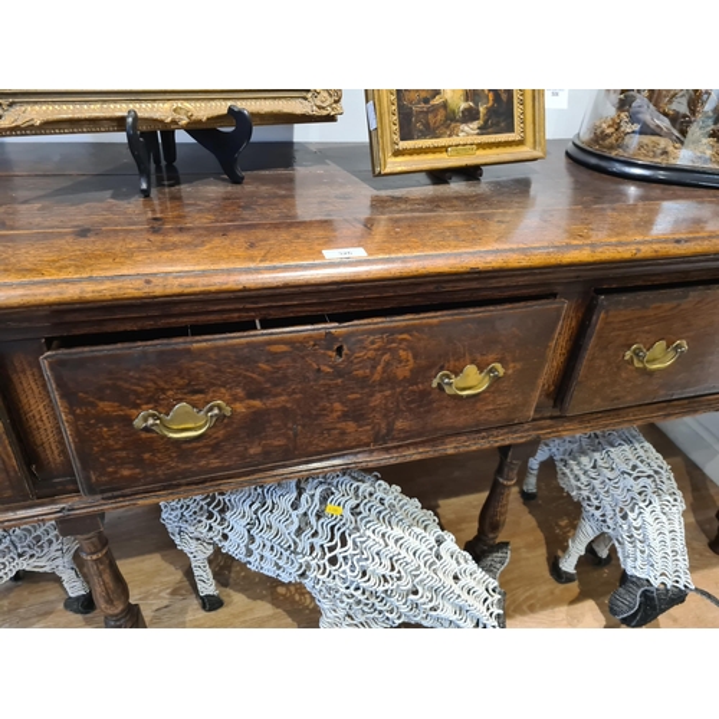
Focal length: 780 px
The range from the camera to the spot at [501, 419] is 38.8 inches.
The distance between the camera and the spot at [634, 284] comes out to 36.5 inches.
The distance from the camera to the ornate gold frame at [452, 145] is 39.7 inches.
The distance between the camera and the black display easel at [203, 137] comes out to 38.9 inches.
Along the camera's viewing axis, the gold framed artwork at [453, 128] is 39.6 inches out.
